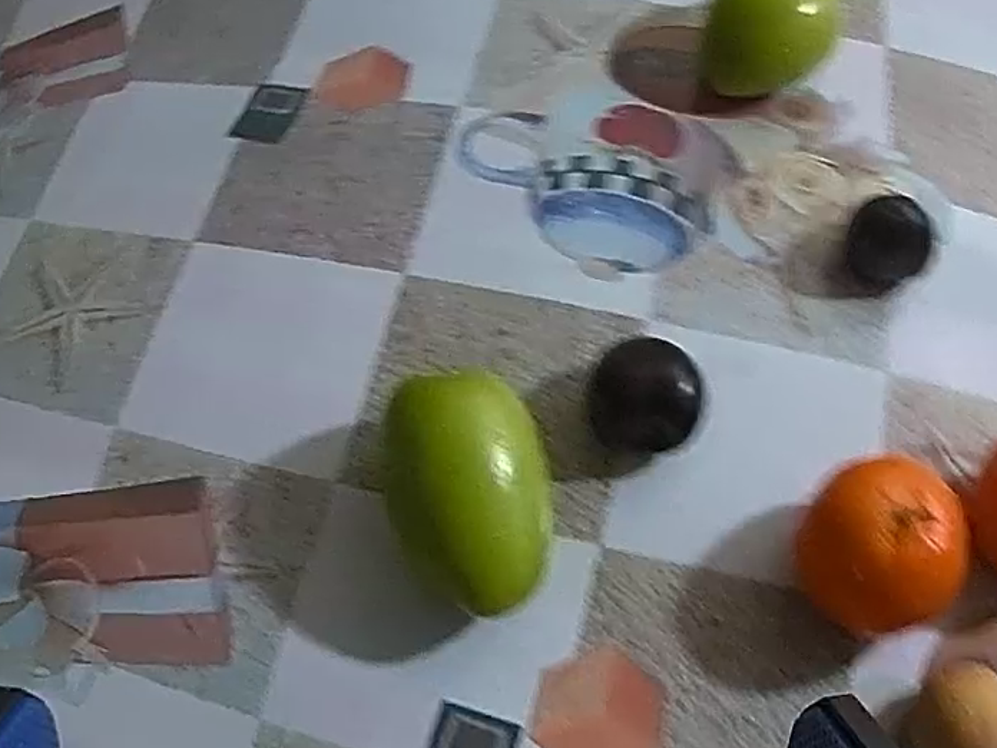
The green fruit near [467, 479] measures 0.035 m across.
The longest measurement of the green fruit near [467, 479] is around 0.053 m.
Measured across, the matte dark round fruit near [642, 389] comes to 0.027 m.
